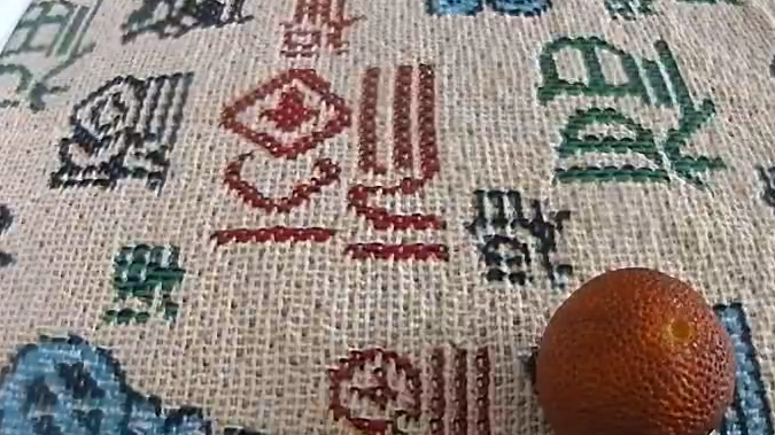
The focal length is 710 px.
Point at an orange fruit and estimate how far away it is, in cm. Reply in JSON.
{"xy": [634, 362], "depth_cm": 9.7}
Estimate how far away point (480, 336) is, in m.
0.13
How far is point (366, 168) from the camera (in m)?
0.15
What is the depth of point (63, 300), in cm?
13.3
